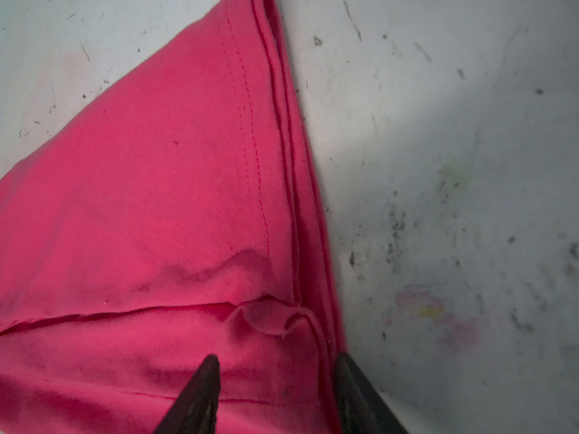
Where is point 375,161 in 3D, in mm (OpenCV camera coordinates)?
(33, -20, 100)

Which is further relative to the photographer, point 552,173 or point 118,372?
point 118,372

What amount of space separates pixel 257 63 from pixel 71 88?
170 mm

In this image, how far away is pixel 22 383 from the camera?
6.71 inches

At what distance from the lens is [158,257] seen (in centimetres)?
12.9

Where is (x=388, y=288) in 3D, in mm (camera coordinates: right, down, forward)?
(38, 26, 96)

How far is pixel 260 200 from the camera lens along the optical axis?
4.33 inches

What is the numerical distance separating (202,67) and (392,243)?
11.8 centimetres

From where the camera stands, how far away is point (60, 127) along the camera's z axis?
0.183m

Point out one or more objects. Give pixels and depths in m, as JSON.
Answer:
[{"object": "pale floral table", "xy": [465, 150], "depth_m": 0.090}]

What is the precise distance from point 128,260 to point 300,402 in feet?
0.381

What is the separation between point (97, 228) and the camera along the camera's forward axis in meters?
0.148

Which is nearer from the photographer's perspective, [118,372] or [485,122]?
[485,122]

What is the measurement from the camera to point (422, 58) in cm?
9.6

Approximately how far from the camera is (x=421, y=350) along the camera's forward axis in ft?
0.298

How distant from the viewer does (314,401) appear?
0.319 feet

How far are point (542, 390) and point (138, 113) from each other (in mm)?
206

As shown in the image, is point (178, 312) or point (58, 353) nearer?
point (178, 312)
